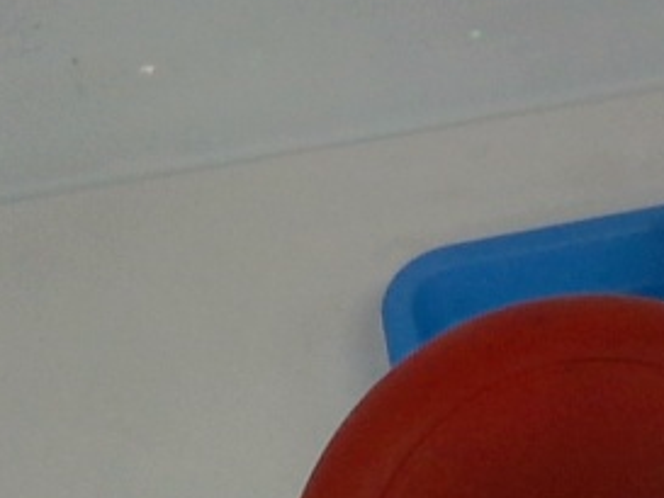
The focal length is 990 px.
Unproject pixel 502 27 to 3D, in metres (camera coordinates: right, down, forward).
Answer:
(0.100, -0.131, 0.566)

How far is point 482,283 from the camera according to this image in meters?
0.447

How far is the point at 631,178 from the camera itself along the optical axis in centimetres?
51.5

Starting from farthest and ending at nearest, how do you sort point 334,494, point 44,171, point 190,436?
point 44,171
point 190,436
point 334,494

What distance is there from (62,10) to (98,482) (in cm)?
26.6

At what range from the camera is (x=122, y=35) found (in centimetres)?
56.6

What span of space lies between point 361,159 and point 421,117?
0.050 metres

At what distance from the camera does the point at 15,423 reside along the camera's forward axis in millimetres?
470

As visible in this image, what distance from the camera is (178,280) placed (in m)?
0.519

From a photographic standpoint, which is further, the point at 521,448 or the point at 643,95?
the point at 643,95

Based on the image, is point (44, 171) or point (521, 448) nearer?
point (521, 448)

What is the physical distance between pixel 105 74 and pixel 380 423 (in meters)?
0.537

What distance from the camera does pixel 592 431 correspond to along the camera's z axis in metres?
0.067

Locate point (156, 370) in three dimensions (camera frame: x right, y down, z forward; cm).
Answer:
(-8.0, 5.7, 47.7)

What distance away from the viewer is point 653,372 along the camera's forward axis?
0.067 metres

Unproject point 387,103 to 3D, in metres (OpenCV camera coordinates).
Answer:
(0.034, -0.087, 0.582)

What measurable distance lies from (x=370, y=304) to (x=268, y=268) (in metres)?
0.062

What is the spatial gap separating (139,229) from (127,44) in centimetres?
10.6

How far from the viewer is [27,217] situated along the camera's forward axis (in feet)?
1.883

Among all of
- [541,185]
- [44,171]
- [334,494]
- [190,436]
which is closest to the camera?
[334,494]

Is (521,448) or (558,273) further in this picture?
(558,273)

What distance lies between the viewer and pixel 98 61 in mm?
571

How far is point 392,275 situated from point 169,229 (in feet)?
0.433
